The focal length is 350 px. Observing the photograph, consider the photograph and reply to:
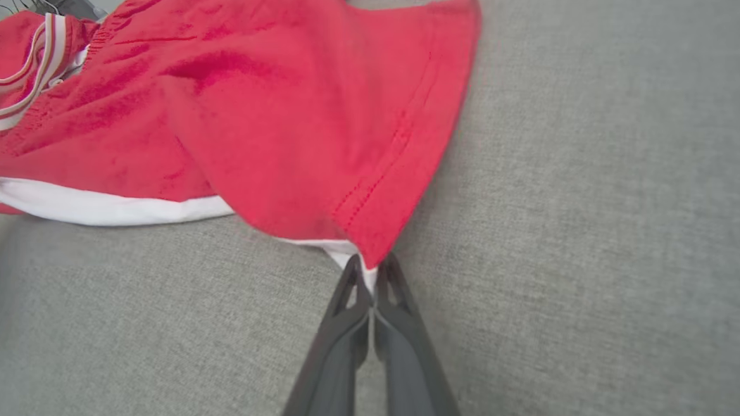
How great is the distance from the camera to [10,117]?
0.929ft

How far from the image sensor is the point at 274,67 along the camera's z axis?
0.555ft

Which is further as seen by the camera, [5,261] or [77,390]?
[5,261]

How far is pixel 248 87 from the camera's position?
0.563 ft

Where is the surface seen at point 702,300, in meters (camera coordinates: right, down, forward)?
(0.075, 0.021, 0.075)

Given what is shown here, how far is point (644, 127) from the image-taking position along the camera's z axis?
10.1 cm

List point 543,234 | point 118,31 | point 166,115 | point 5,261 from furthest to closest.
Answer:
point 118,31 > point 5,261 > point 166,115 > point 543,234

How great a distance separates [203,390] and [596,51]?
175mm

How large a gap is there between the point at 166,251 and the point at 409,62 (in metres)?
0.131

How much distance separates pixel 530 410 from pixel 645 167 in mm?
72

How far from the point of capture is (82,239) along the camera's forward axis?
0.178 meters

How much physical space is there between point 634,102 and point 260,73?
0.504 feet

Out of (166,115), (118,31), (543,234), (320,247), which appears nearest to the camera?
(543,234)

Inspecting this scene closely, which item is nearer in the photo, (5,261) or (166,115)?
(166,115)

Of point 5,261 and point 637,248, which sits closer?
point 637,248

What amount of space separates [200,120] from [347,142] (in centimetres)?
8.0

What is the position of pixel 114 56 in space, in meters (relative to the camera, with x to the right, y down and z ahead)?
(-0.167, -0.099, 0.228)

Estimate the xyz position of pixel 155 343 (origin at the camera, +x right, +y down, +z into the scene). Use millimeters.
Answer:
(-81, 51, 126)

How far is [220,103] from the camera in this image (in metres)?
0.171

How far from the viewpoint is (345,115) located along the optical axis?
137 millimetres

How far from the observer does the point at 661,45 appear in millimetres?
114

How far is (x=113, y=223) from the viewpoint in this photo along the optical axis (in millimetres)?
167

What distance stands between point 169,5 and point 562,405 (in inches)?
12.01
